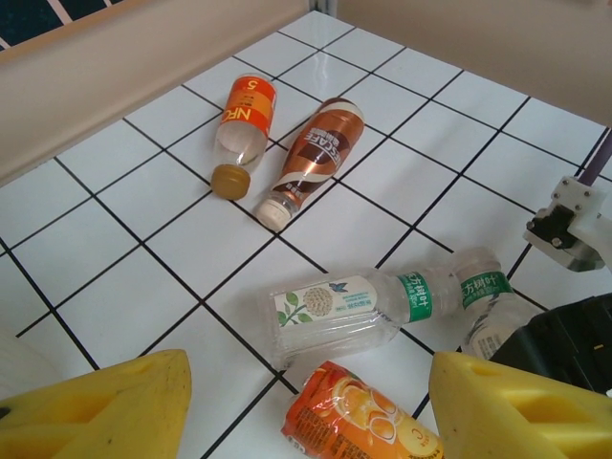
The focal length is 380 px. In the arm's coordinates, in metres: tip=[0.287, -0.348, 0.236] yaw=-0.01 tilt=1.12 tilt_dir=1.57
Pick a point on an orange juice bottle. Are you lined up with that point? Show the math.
Orange juice bottle: at (359, 421)
Where the gripper would land if lowered vertically: below the image
Error right in the image ≈ 0.029 m
Error up in the image ≈ 0.020 m
Image right, in the arm's axes = (cos(yaw), sin(yaw)) = (cos(-0.01), sin(-0.01)) = (1.000, -0.010)
Image up, in the arm's axes = (-sin(yaw), cos(yaw)) = (0.010, 1.000)
Move = error right × image right + error up × image up = 0.029 × (1.000, -0.010) + 0.020 × (0.010, 1.000) = (0.029, 0.020) m
New position = tip + move = (0.287, -0.348) + (0.029, 0.020) = (0.316, -0.328) m
Length of the move = √(0.029² + 0.020²) = 0.035 m
Lined up (within 0.02 m)? 0.035 ≥ 0.02, so no
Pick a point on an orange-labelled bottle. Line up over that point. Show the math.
Orange-labelled bottle: at (241, 120)
Where the gripper would land if lowered vertically: below the image
Error right in the image ≈ -0.075 m
Error up in the image ≈ 0.317 m
Image right, in the arm's axes = (cos(yaw), sin(yaw)) = (cos(-0.01), sin(-0.01)) = (1.000, -0.010)
Image up, in the arm's axes = (-sin(yaw), cos(yaw)) = (0.010, 1.000)
Move = error right × image right + error up × image up = -0.075 × (1.000, -0.010) + 0.317 × (0.010, 1.000) = (-0.072, 0.318) m
New position = tip + move = (0.287, -0.348) + (-0.072, 0.318) = (0.215, -0.030) m
Length of the move = √((-0.072)² + 0.318²) = 0.326 m
Lined up before the move (within 0.02 m)? 0.326 ≥ 0.02, so no
